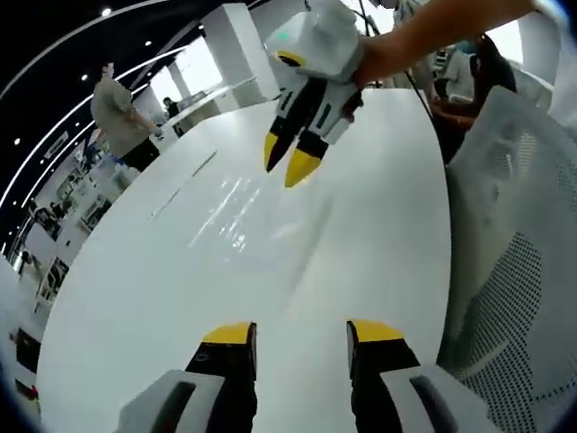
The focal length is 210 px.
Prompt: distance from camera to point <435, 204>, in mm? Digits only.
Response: 229

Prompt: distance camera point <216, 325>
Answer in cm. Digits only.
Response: 21.3

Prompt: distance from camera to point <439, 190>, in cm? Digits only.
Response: 24.1

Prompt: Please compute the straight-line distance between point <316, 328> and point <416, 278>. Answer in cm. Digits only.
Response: 11.2

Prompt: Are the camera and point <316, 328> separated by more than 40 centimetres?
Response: no

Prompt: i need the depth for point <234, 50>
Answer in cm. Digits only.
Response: 316.9

